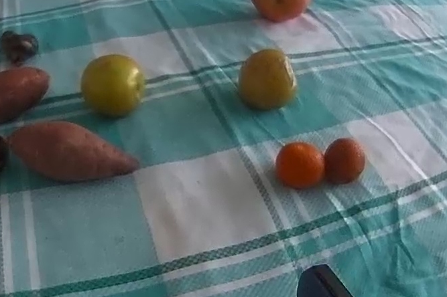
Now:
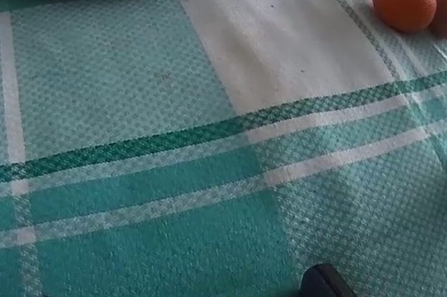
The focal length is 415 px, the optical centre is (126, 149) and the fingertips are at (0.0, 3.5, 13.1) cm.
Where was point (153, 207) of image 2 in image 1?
out of view
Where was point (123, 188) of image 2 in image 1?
out of view
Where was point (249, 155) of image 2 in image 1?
[163, 287]
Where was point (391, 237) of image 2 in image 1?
out of view
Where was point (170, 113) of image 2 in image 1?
[121, 263]
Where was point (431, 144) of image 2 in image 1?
[295, 274]
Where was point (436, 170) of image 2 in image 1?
[295, 292]
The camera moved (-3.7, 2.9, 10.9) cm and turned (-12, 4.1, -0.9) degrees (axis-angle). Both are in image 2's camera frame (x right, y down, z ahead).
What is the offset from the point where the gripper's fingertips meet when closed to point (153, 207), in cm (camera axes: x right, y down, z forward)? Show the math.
Match in image 1: out of view, so can't triangulate
Depth by eye ≈ 12.2 cm
Right of the camera = (x - centre x) * depth / focal length = (153 - 126) * 12.2 / 415 = 0.8 cm
Down from the camera = (y - centre y) * depth / focal length = (207 - 149) * 12.2 / 415 = 1.7 cm
From the fingertips = (right, down, depth) - fingertips = (0.8, 1.7, 12.2) - (0.0, 3.5, 13.1) = (0.8, -1.8, -0.9) cm
Between the fingers? no
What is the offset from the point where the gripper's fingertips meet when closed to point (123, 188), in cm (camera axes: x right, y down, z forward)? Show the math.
Match in image 1: out of view, so can't triangulate
Depth by eye ≈ 12.5 cm
Right of the camera = (x - centre x) * depth / focal length = (123 - 126) * 12.5 / 415 = -0.1 cm
Down from the camera = (y - centre y) * depth / focal length = (188 - 149) * 12.5 / 415 = 1.2 cm
From the fingertips = (right, down, depth) - fingertips = (-0.1, 1.2, 12.5) - (0.0, 3.5, 13.1) = (-0.1, -2.3, -0.6) cm
Between the fingers? no
